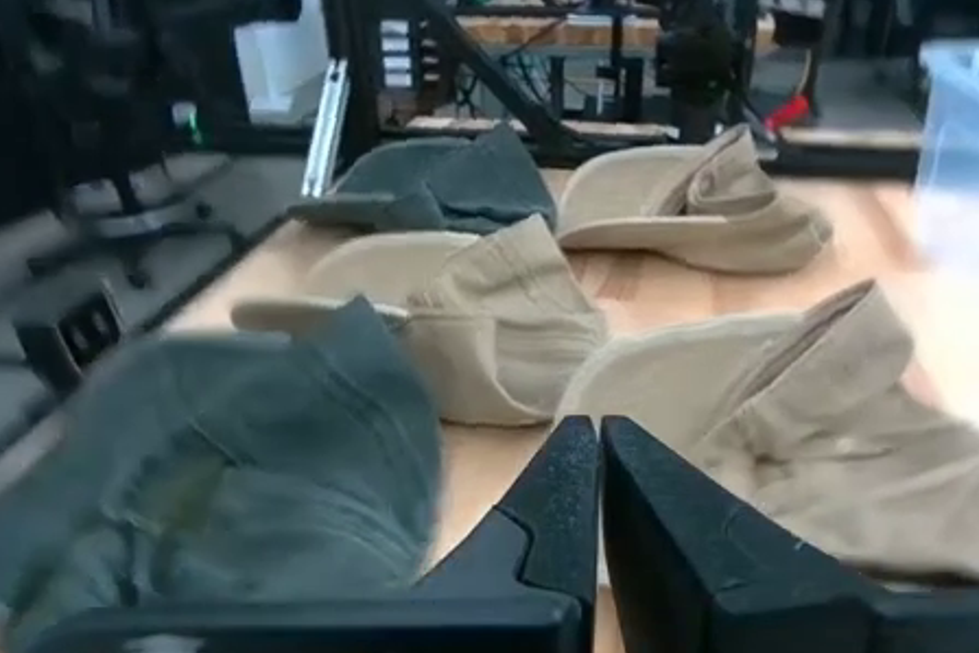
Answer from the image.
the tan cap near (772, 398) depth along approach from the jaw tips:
0.216 metres
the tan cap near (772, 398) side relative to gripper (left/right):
right
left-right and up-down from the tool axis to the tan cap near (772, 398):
0.099 metres to the right, then 0.095 metres down
